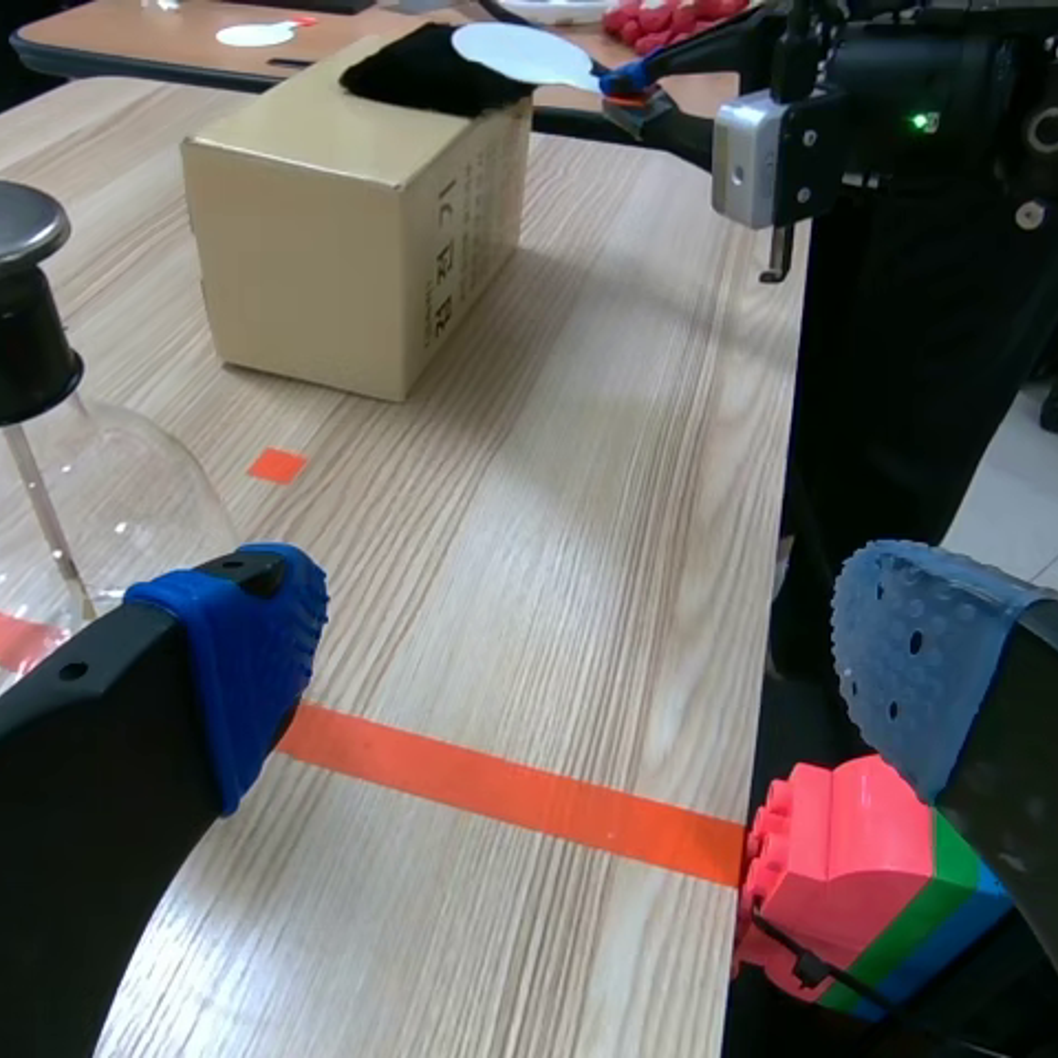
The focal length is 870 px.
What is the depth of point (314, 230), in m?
0.350
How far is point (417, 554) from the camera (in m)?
0.332
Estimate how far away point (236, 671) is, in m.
0.103
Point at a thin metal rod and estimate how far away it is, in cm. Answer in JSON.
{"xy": [16, 439], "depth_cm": 20.0}
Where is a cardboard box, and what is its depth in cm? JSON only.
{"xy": [355, 221], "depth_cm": 34.2}
